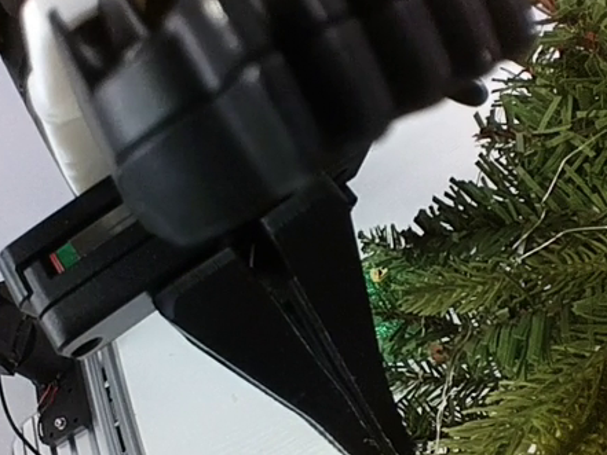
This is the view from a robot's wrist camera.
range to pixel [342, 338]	10.1 cm
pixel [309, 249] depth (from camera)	10.0 cm
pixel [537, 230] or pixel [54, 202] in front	pixel [537, 230]
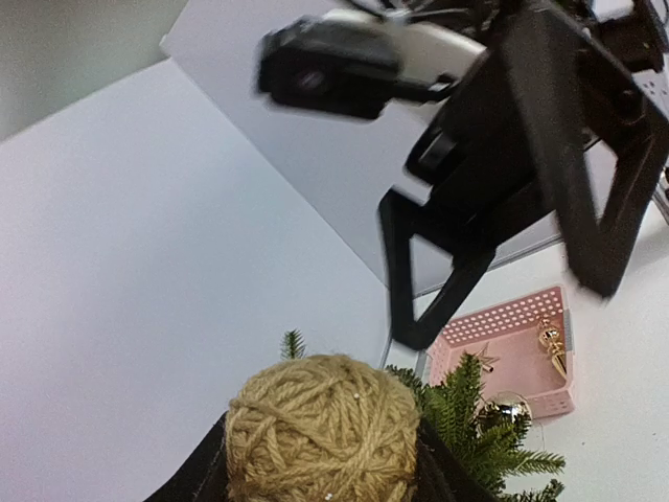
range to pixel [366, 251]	96.5 cm
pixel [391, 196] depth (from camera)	17.1 cm
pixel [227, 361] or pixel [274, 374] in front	pixel [274, 374]
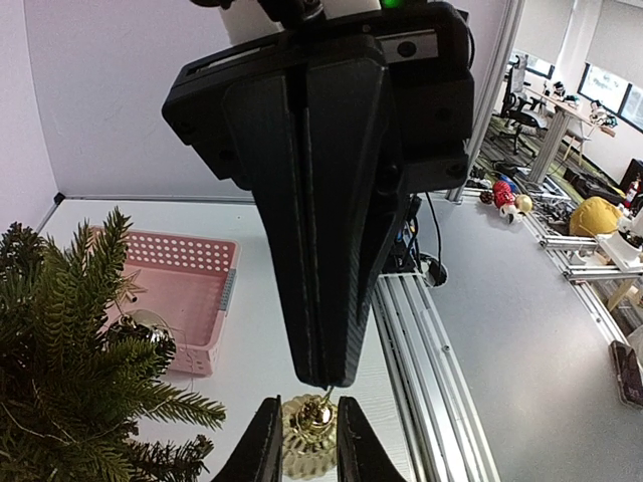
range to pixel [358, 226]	7.7 cm
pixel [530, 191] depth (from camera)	294.4 cm
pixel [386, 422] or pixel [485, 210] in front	pixel [386, 422]
